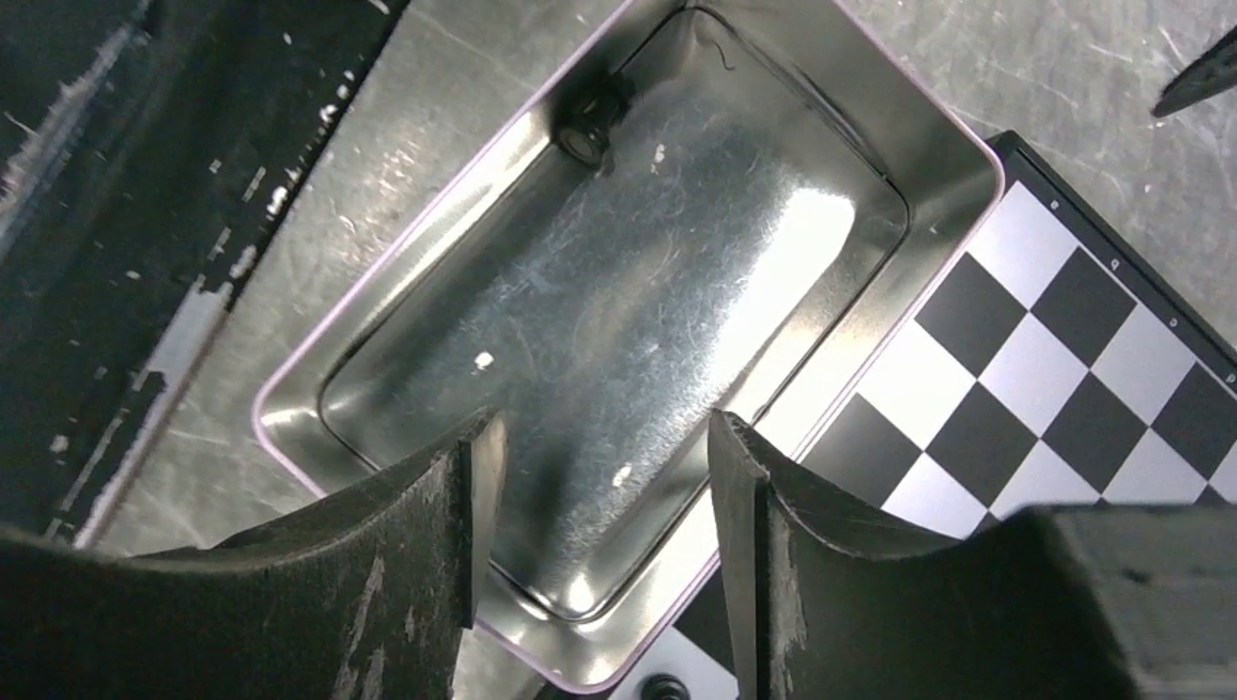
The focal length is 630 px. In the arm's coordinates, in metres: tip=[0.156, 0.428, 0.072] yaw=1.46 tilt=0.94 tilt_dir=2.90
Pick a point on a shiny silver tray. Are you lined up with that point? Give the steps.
Shiny silver tray: at (671, 283)
Spot straight below the gripper: (582, 413)
Gap right in the image: about 0.030 m
Gap up in the image: about 0.044 m
Image right, in the arm's axes = (cos(yaw), sin(yaw)) = (cos(1.46), sin(1.46)) = (0.111, 0.994)
Image up, in the arm's axes = (-sin(yaw), cos(yaw)) = (-0.994, 0.111)
Move = gap right * image right + gap up * image up = 0.030 * (0.111, 0.994) + 0.044 * (-0.994, 0.111) = (-0.040, 0.035) m
Goal = tip + move = (0.156, 0.428) + (-0.040, 0.035) = (0.116, 0.463) m
Distance to move = sqrt((-0.040)^2 + 0.035^2) = 0.053 m
Lined up (within 0.02 m)? 0.053 >= 0.02, so no
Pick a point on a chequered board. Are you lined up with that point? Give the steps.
Chequered board: at (1037, 397)
Spot straight below the gripper: (582, 413)
Gap right in the image: about 0.157 m
Gap up in the image: about 0.005 m
Image right, in the arm's axes = (cos(yaw), sin(yaw)) = (cos(1.46), sin(1.46)) = (0.111, 0.994)
Image up, in the arm's axes = (-sin(yaw), cos(yaw)) = (-0.994, 0.111)
Move = gap right * image right + gap up * image up = 0.157 * (0.111, 0.994) + 0.005 * (-0.994, 0.111) = (0.012, 0.157) m
Goal = tip + move = (0.156, 0.428) + (0.012, 0.157) = (0.168, 0.585) m
Distance to move = sqrt(0.012^2 + 0.157^2) = 0.157 m
Lined up (within 0.02 m)? 0.157 >= 0.02, so no
